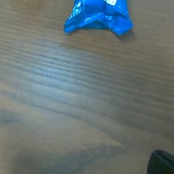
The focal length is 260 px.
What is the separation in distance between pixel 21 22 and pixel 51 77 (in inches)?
2.47

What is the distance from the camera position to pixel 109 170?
0.19m

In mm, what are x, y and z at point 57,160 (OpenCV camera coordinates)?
(-21, 51, 182)

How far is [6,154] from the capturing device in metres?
0.17

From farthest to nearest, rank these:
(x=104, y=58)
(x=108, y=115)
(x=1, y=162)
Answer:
1. (x=104, y=58)
2. (x=108, y=115)
3. (x=1, y=162)

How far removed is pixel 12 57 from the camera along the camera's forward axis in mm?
211

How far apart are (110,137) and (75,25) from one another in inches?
3.84

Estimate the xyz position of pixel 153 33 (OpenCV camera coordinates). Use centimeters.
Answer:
(5.8, -4.8, 25.5)

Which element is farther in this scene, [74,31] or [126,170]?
[74,31]

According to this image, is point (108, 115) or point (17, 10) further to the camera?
point (17, 10)

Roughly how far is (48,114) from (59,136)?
18mm

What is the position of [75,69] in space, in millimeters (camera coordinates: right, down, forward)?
(-10, -14, 219)

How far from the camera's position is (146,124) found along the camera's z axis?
0.21 m

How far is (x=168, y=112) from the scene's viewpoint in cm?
22.0

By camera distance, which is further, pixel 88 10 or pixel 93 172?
pixel 88 10

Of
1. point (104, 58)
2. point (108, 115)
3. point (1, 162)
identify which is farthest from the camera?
point (104, 58)

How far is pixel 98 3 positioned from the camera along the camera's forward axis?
21.2 centimetres

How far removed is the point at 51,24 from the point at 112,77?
7.2 centimetres

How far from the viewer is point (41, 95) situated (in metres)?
0.20

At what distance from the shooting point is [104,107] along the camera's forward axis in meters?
0.21

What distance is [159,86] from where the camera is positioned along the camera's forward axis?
230 millimetres

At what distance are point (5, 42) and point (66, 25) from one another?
0.06 meters

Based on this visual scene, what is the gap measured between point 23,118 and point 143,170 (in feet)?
0.30
